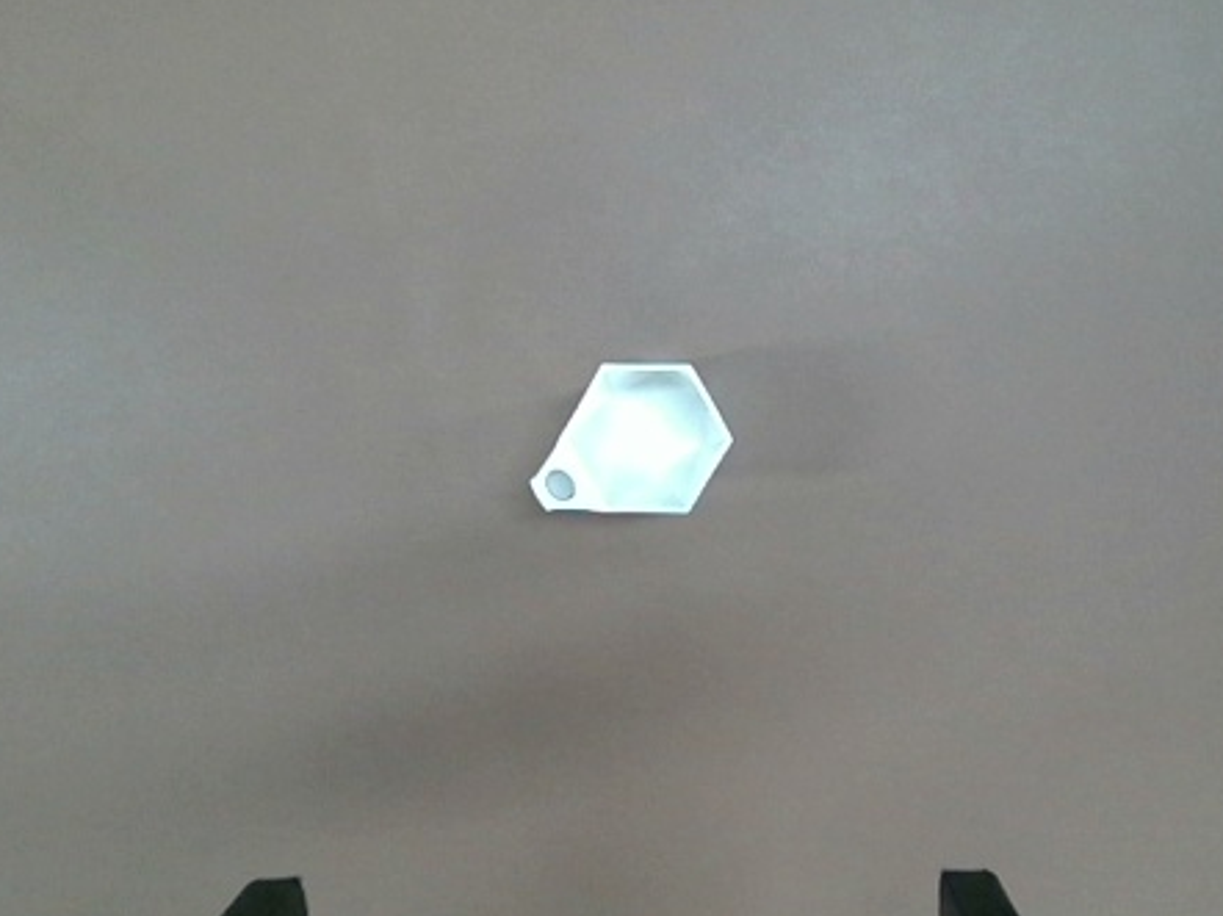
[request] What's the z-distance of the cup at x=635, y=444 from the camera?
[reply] 25.6 inches.
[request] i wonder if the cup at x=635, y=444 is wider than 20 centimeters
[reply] No.
